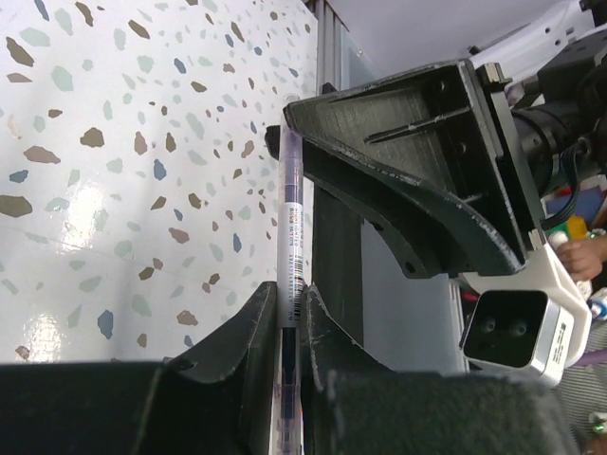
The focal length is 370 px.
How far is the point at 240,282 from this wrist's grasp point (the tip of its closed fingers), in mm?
233

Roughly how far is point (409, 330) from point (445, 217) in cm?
53.0

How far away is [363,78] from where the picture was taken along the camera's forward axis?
0.74 metres

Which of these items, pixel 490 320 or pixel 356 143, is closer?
pixel 356 143

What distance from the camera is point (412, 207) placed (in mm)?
184

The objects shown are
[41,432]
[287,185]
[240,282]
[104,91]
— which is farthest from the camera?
[240,282]

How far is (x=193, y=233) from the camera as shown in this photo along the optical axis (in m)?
0.34

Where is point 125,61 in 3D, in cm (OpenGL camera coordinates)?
(-16.2, 14.9, -32.1)

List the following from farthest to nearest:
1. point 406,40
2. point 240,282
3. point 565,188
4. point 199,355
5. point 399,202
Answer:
1. point 406,40
2. point 240,282
3. point 565,188
4. point 399,202
5. point 199,355

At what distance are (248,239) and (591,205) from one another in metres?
2.21

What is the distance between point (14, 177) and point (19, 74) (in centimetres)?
7.6

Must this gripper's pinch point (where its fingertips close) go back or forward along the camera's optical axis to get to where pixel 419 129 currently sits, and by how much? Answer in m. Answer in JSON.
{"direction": "forward", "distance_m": 0.018}

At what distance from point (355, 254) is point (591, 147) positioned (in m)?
0.37

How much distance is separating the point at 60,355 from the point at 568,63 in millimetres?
371

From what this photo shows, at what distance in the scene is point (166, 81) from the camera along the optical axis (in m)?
0.35

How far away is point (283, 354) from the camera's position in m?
0.13

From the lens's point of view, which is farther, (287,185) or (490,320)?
(490,320)

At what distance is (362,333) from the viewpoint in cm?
52.0

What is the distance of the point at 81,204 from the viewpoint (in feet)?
0.87

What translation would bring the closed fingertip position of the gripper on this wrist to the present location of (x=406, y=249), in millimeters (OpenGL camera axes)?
(61, 14, -53)

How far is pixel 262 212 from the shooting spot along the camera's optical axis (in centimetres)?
41.9

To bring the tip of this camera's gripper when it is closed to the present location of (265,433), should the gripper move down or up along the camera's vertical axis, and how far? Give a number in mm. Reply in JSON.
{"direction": "down", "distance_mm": 33}

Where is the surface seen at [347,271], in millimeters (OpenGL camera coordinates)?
(54, -58, -524)

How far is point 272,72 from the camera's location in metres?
0.50

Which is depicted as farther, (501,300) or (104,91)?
(104,91)

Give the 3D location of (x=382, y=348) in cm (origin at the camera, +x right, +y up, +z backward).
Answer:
(11.1, -17.9, -55.9)

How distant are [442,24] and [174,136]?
615mm
